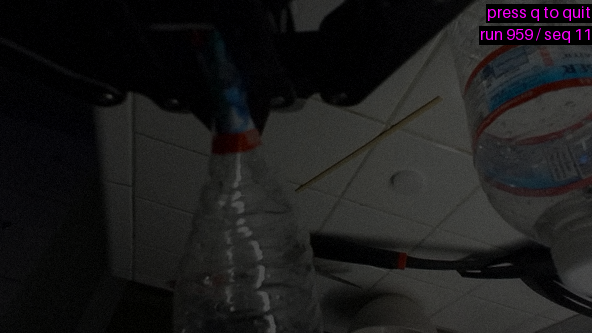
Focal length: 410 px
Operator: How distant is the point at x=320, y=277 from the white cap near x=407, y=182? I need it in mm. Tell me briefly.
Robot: Around 243 mm.
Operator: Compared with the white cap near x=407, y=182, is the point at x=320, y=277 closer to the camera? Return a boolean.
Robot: False
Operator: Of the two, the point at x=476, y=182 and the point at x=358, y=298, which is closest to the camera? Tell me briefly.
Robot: The point at x=476, y=182 is in front.
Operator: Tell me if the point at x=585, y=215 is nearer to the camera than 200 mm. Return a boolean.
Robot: True
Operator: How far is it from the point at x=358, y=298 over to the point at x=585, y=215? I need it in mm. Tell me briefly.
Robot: Roughly 524 mm.
